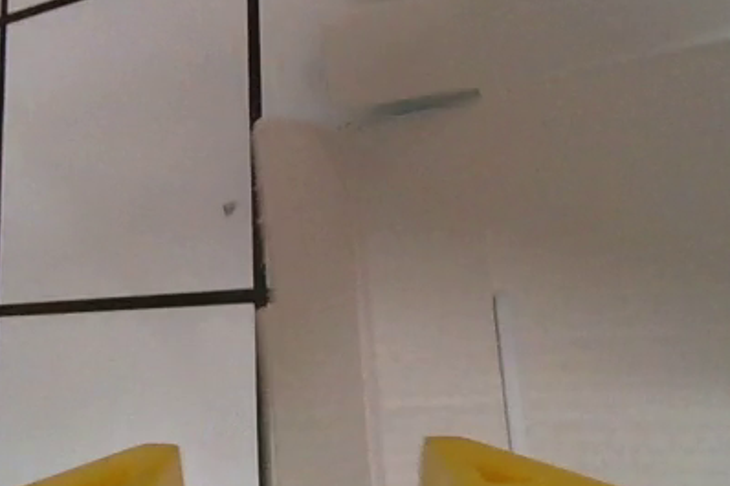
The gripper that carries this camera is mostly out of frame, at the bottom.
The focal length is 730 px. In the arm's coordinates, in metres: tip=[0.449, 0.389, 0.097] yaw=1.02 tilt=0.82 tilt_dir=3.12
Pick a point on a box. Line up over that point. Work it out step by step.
Box: pixel (615, 224)
Where the gripper would land: (467, 433)
Gap right in the image ≈ 0.035 m
Gap up in the image ≈ 0.043 m
Image right, in the arm's axes = (cos(yaw), sin(yaw)) = (cos(1.02), sin(1.02)) = (0.523, 0.852)
Image up, in the arm's axes = (-sin(yaw), cos(yaw)) = (-0.852, 0.523)
Move = gap right × image right + gap up × image up = 0.035 × (0.523, 0.852) + 0.043 × (-0.852, 0.523) = (-0.018, 0.052) m
New position = tip + move = (0.449, 0.389) + (-0.018, 0.052) = (0.431, 0.441) m
Length of the move = √((-0.018)² + 0.052²) = 0.055 m
Lined up before moving (within 0.02 m)? 0.055 ≥ 0.02, so no
